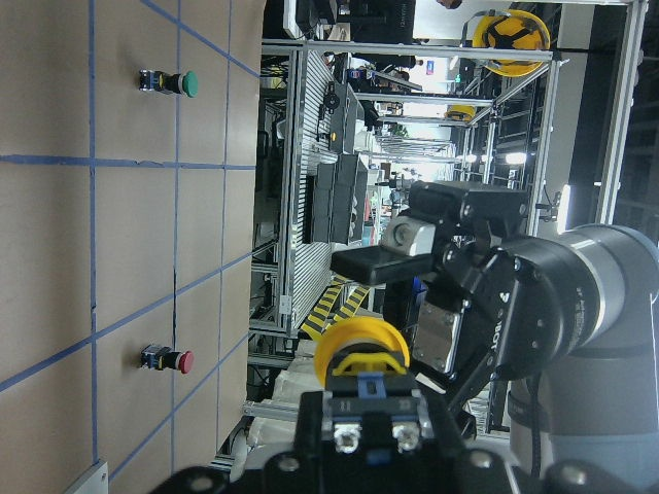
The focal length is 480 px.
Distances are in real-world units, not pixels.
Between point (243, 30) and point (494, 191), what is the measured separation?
1066 mm

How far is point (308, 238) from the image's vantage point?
2.084 m

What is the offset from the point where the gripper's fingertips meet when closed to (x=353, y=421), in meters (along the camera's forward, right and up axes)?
(-0.031, -0.007, 0.011)

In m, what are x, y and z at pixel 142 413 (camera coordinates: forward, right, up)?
(0.822, -0.331, -0.289)

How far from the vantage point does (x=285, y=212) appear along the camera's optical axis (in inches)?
73.00

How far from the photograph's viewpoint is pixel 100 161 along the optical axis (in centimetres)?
63.8

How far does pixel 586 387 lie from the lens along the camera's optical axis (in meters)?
0.336

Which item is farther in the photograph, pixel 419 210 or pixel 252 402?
pixel 252 402

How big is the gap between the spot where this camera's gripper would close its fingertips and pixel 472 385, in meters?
0.082

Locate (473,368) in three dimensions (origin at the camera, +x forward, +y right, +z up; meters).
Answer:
(0.223, 0.065, -0.058)

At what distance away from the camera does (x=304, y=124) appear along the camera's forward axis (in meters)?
1.824

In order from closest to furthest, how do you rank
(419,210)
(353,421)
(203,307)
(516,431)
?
(353,421), (419,210), (516,431), (203,307)

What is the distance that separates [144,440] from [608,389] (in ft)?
2.536

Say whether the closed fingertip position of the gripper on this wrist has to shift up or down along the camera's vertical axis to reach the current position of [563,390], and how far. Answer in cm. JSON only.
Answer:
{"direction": "down", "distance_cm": 4.6}

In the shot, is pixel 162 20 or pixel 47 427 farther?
pixel 162 20

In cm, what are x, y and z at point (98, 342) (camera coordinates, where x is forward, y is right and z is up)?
(67.5, -33.4, -13.6)

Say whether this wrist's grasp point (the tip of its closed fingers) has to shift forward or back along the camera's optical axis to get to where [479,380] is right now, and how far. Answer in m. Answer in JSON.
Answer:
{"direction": "forward", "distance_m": 0.065}

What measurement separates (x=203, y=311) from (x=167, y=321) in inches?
6.64

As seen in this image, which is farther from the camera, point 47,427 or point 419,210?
point 47,427

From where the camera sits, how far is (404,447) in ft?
0.396

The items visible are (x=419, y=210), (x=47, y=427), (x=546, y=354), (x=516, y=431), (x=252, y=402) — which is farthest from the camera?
(x=252, y=402)

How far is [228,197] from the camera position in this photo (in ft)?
3.699

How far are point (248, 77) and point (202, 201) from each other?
38.9 cm

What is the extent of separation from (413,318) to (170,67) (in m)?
0.722

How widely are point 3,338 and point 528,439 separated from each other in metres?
0.524

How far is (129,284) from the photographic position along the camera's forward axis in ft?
2.424

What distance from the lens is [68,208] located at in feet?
1.922
